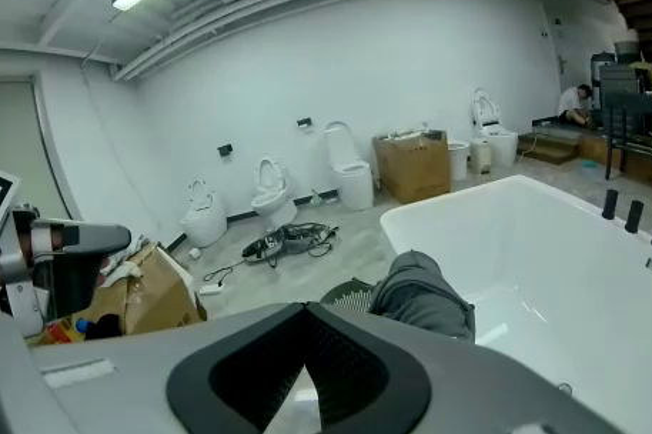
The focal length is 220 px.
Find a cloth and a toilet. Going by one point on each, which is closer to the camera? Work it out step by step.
Cloth: pixel (414, 294), depth ≈ 42.2 cm
Toilet: pixel (274, 206), depth ≈ 223.5 cm
Comparison: 42.2 < 223.5
Closer: cloth
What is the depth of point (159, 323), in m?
0.840
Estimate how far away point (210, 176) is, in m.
2.876
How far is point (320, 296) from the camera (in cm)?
127.3
